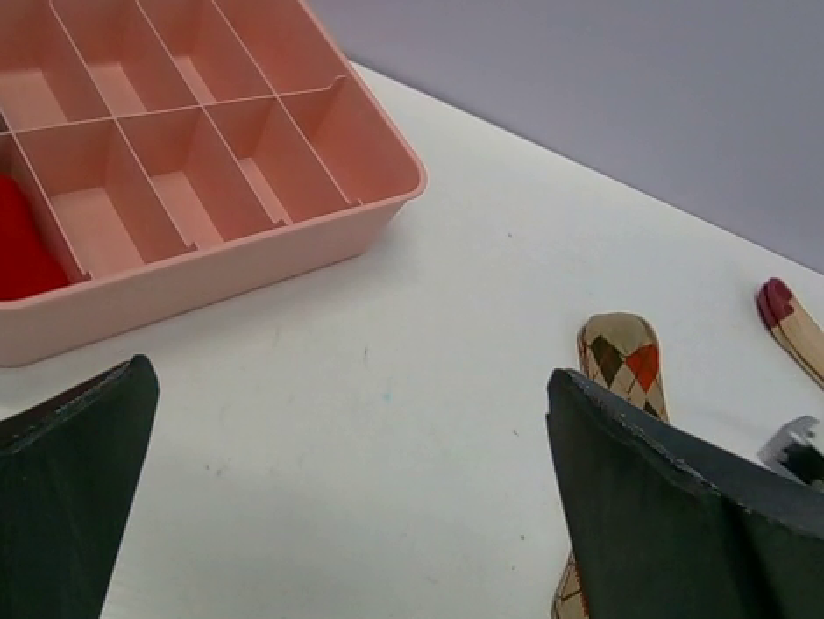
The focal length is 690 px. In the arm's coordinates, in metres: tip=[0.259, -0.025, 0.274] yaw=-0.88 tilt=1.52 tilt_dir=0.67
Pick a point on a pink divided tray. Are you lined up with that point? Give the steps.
Pink divided tray: pixel (200, 153)
Going straight down, the gripper lands at: (146, 616)
Error right in the picture ≈ -0.029 m (measured in the arm's xy plane; from this camera angle, the point appears right of the landing spot)
Error up in the picture ≈ 0.282 m
Picture right, in the arm's axes = (cos(yaw), sin(yaw)) = (cos(-0.88), sin(-0.88)) = (0.637, -0.771)
Picture up, in the arm's axes = (-sin(yaw), cos(yaw)) = (0.771, 0.637)
Move = error right × picture right + error up × picture up = -0.029 × (0.637, -0.771) + 0.282 × (0.771, 0.637) = (0.199, 0.202) m
New position = tip + move = (0.259, -0.025) + (0.199, 0.202) = (0.458, 0.177) m
Distance to move = √(0.199² + 0.202²) = 0.284 m
Lined up (within 0.02 m)? 0.284 ≥ 0.02, so no
